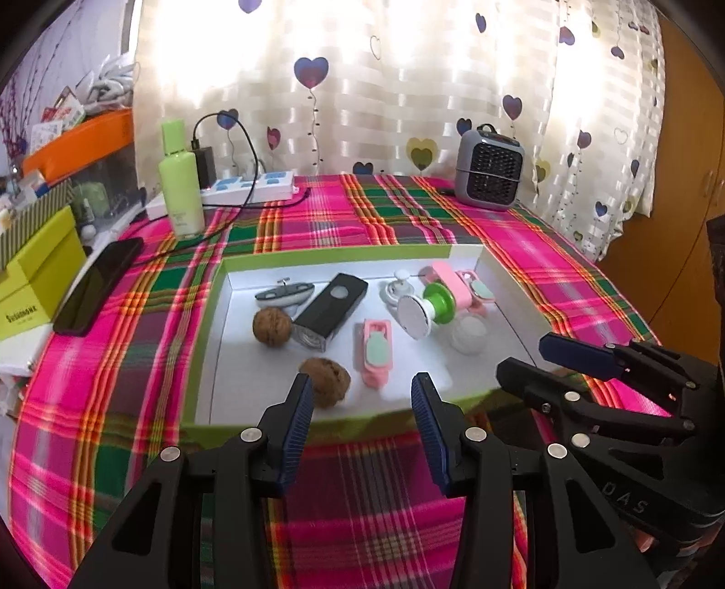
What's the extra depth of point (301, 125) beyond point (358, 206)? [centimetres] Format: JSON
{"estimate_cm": 6.7}
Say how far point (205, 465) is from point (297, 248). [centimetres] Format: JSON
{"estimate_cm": 25.0}
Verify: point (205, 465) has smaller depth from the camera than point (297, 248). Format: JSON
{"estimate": true}
